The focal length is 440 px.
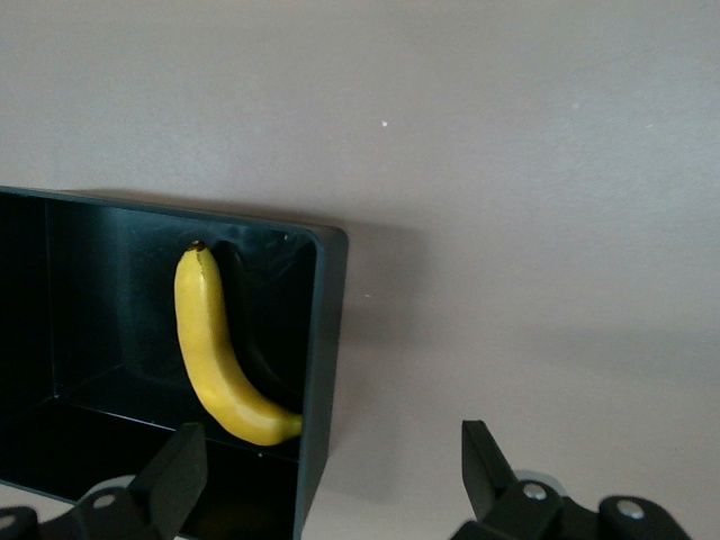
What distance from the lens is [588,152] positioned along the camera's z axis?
30.1cm

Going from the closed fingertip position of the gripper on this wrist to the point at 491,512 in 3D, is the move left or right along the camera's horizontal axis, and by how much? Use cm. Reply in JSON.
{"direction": "right", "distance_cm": 4.0}

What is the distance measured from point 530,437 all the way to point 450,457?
0.068 m

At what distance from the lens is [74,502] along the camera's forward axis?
12.93 inches

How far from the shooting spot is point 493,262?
0.329m

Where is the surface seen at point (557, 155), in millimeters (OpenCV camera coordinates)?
(137, -82, 306)

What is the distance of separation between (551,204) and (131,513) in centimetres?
30.4

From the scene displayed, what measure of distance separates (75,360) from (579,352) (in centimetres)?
46.1

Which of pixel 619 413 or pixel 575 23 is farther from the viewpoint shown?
pixel 619 413

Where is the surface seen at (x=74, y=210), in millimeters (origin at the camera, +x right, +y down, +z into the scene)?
(-266, -56, 398)

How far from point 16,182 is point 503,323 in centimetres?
46.3

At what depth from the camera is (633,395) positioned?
0.325 metres

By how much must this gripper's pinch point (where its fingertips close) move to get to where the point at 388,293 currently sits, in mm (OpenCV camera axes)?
(32, -43, 188)

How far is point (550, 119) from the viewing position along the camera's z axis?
0.992 ft

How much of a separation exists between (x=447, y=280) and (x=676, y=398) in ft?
0.619

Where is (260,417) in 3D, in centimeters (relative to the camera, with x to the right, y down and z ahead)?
(-8.4, 12.0, 35.7)

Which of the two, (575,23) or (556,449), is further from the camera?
(556,449)

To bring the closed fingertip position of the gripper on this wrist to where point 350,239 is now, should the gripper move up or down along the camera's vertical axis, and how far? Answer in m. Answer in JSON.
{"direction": "up", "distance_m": 0.086}

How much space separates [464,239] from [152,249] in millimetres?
273

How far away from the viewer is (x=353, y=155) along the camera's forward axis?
0.337m

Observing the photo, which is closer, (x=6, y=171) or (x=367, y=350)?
(x=367, y=350)

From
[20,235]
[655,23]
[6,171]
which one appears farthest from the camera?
[6,171]

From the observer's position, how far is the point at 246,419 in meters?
0.356

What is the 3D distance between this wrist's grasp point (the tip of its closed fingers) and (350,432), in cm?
23.4

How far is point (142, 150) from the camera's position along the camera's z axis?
1.233 ft

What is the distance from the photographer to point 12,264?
0.379m

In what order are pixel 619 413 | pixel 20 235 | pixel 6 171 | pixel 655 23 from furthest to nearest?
pixel 6 171 > pixel 20 235 > pixel 619 413 > pixel 655 23
